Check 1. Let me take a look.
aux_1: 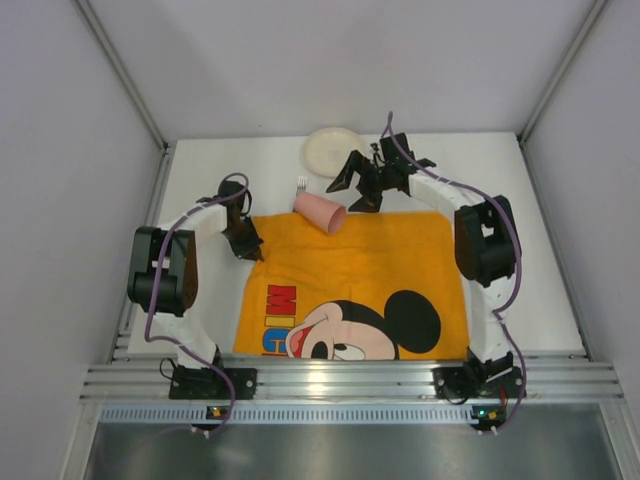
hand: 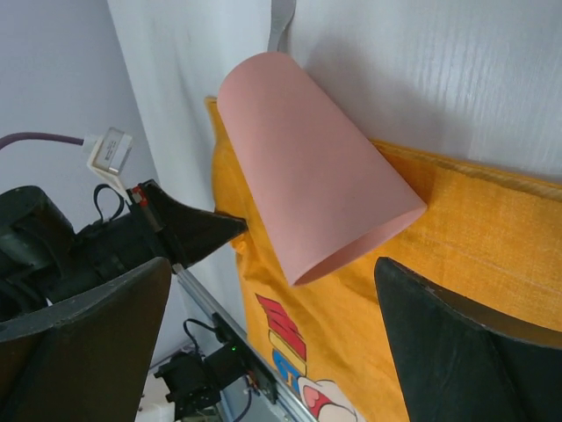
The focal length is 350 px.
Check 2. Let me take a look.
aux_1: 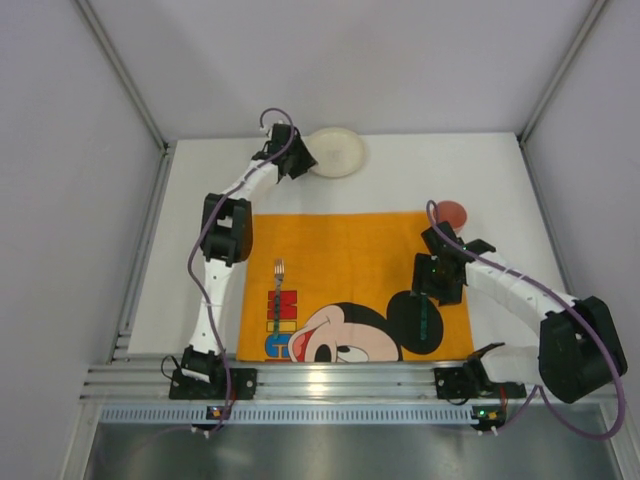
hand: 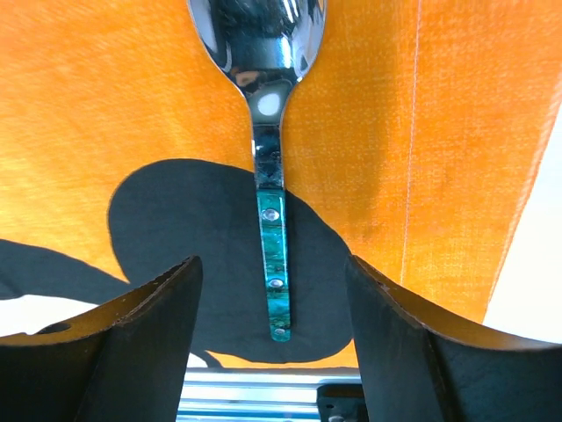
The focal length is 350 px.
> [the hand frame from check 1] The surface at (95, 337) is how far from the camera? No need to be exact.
Approximately 3 inches
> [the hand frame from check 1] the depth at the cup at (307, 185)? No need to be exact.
Approximately 7 inches
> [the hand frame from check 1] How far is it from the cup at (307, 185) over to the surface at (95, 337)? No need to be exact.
Approximately 4 inches
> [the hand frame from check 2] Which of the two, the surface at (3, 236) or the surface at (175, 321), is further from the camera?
The surface at (3, 236)
